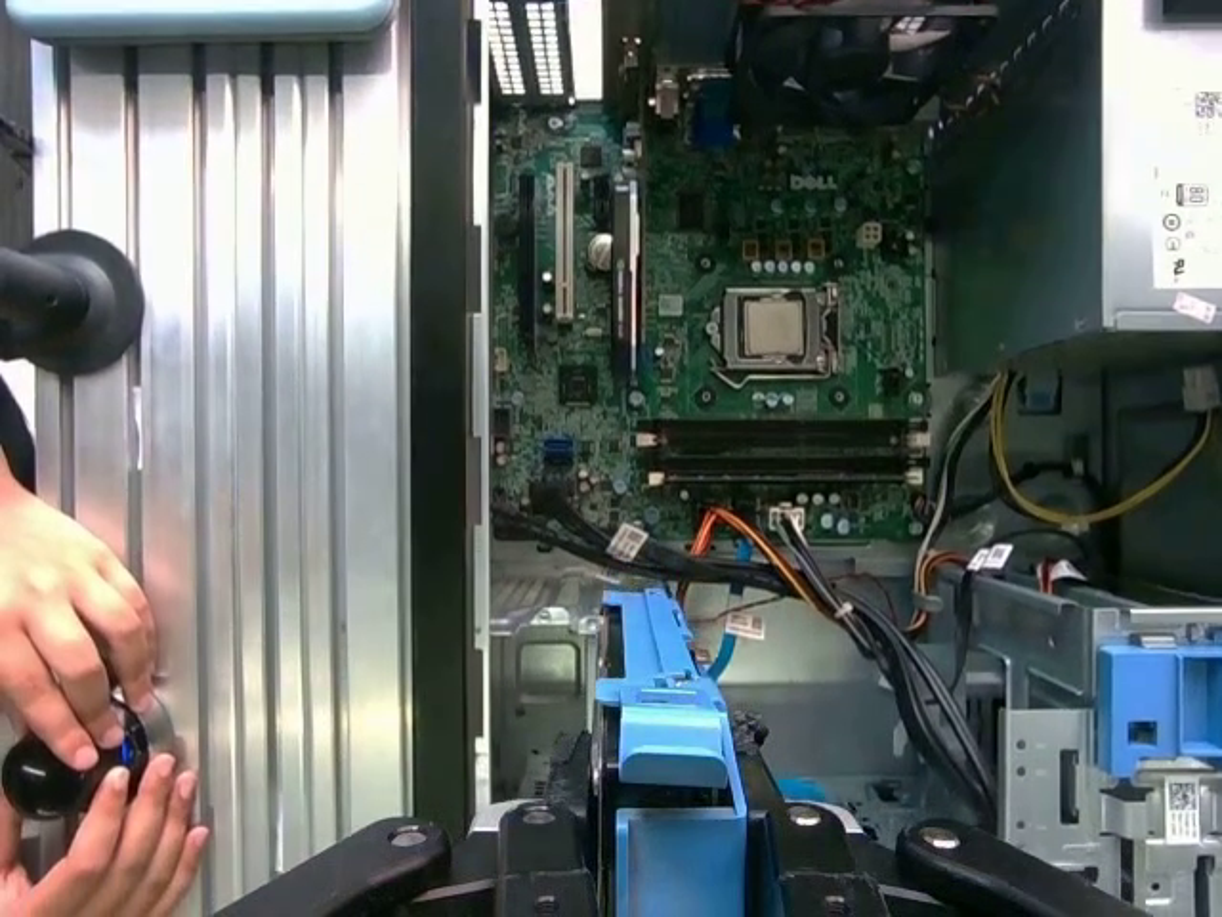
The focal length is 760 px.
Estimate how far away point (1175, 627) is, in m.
0.277
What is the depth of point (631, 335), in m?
0.409
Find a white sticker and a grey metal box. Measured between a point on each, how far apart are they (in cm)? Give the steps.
White sticker: pixel (1186, 788), depth: about 27.8 cm
Grey metal box: pixel (1079, 148), depth: about 29.6 cm
Gap in the image plane: about 24.7 cm
Depth gap = 29.6 - 27.8 = 1.8 cm
Distance = sqrt(gap in the image plane^2 + depth gap^2) = sqrt(24.7^2 + 1.8^2) = 24.8 cm
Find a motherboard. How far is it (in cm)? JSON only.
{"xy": [711, 339], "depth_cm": 42.0}
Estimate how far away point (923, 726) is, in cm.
32.3
